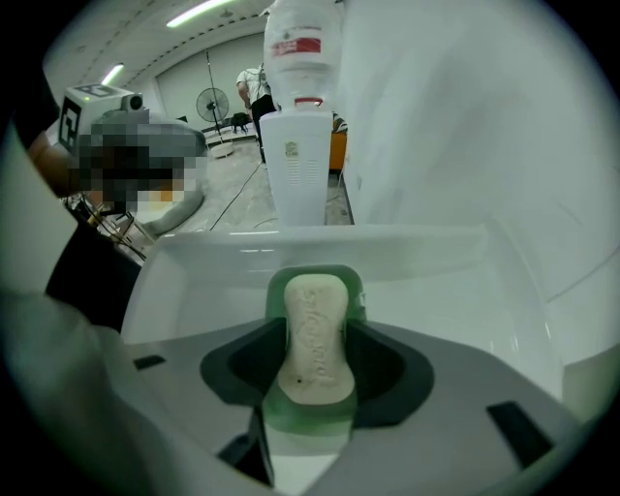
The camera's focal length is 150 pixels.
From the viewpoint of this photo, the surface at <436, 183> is 295 mm away.
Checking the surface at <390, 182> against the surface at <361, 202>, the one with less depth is the surface at <390, 182>.
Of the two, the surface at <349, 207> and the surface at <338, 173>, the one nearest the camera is the surface at <349, 207>.
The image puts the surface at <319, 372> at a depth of 80 mm.
